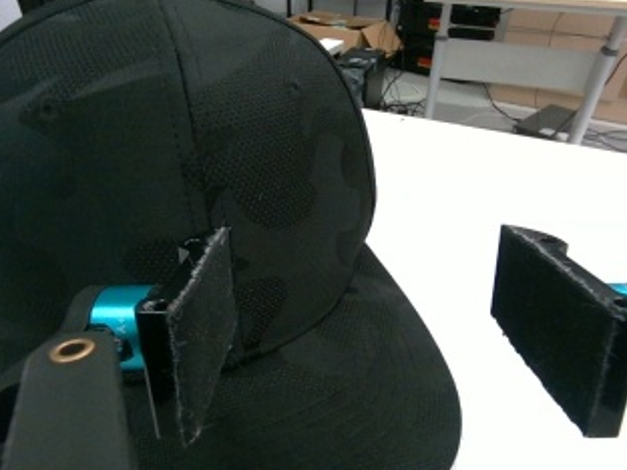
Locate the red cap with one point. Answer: I can't answer that: there isn't a red cap in the photo.
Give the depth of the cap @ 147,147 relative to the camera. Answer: ~14.5 cm
